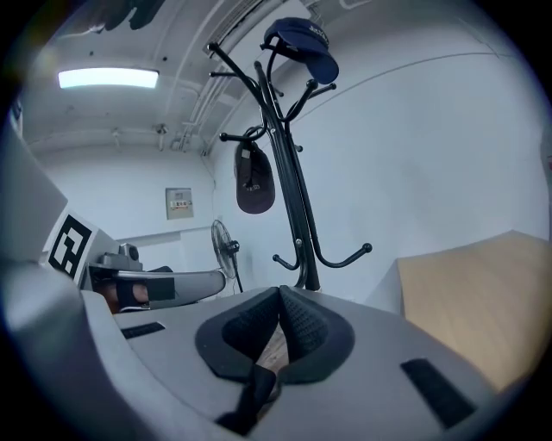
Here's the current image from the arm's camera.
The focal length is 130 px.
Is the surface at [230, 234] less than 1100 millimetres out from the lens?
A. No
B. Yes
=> A
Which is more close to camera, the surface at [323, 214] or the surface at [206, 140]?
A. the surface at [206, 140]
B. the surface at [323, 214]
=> B
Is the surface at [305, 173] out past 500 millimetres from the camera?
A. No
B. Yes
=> B
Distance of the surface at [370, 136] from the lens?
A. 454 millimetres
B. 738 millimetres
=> B
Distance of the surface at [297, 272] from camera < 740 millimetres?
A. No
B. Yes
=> A
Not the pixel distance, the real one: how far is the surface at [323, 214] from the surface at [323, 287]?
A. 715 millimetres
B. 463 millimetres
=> A
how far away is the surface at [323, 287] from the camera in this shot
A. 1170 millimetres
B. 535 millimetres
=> A
